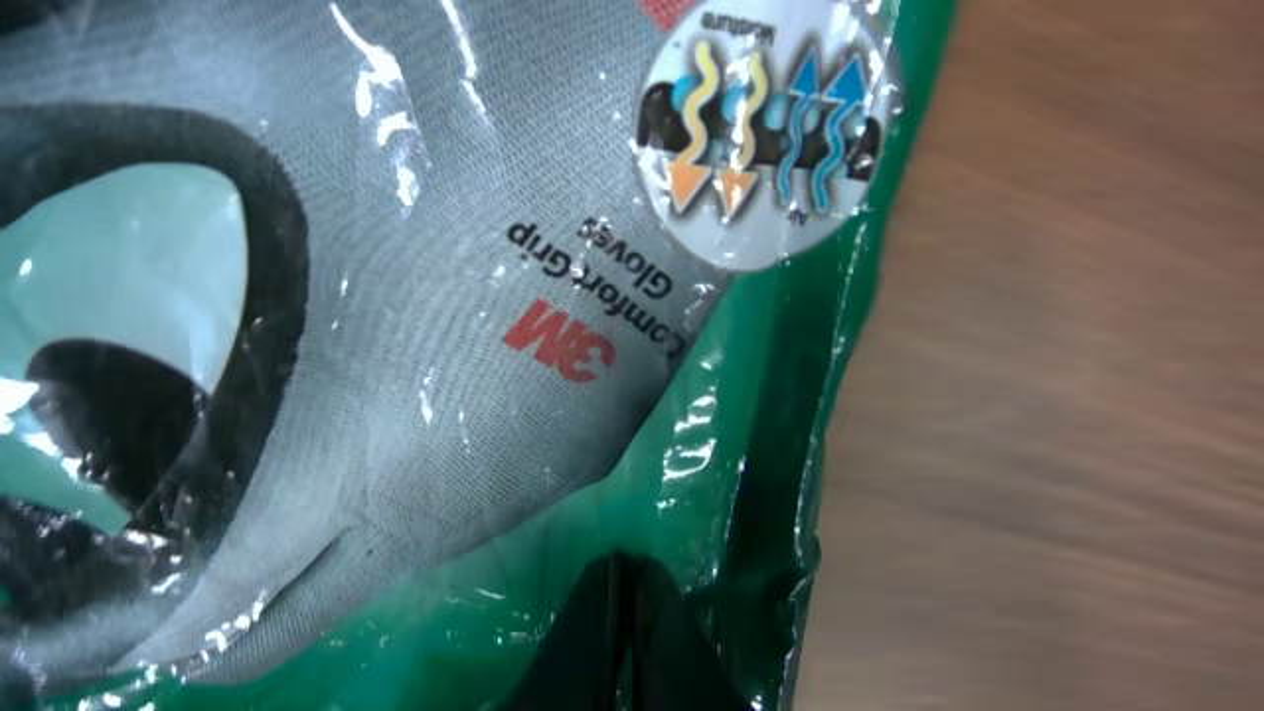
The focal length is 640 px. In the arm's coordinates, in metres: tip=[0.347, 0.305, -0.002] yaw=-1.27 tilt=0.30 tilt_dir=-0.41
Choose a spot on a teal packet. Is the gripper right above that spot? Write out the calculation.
Teal packet: at (441, 249)
Spot straight below the gripper: (615, 562)
Error right in the image: about -0.024 m
Error up in the image: about 0.049 m
Image right, in the arm's axes = (cos(yaw), sin(yaw)) = (cos(-1.27), sin(-1.27)) = (0.296, -0.955)
Image up, in the arm's axes = (-sin(yaw), cos(yaw)) = (0.955, 0.296)
Move = error right * image right + error up * image up = -0.024 * (0.296, -0.955) + 0.049 * (0.955, 0.296) = (0.040, 0.037) m
New position = tip + move = (0.347, 0.305) + (0.040, 0.037) = (0.387, 0.342) m
Length of the move = sqrt(0.040^2 + 0.037^2) = 0.054 m
Lined up (within 0.02 m)? 0.054 >= 0.02, so no
